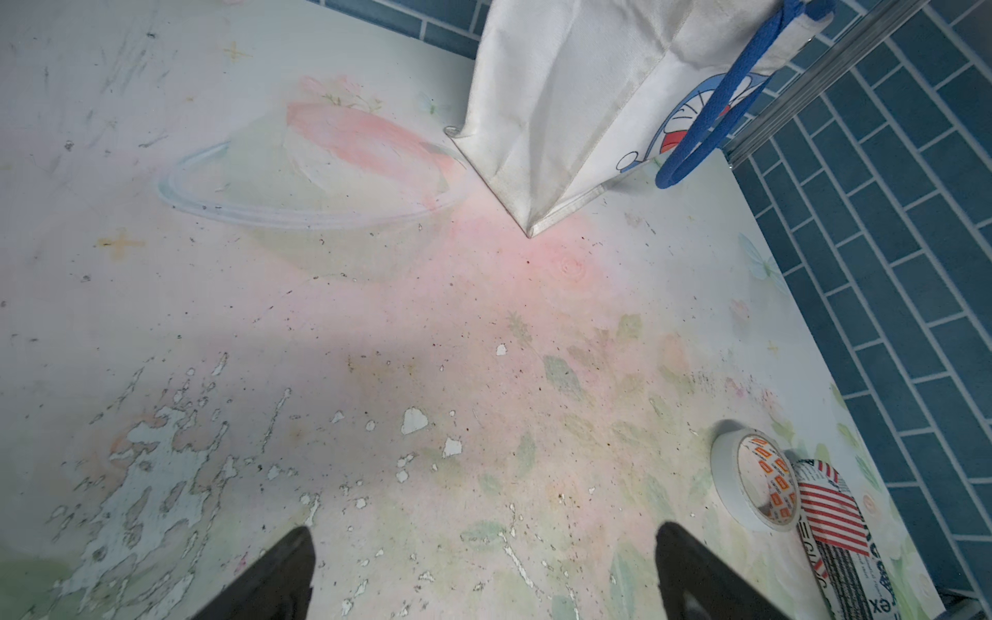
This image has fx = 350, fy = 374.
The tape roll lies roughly 16.7 inches from the fingertips.
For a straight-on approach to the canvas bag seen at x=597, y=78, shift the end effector 3.6 inches right and 5.2 inches up.
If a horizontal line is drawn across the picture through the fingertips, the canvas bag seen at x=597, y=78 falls above it.
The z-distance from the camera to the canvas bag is 11.1 inches.
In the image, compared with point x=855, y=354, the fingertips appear lower.
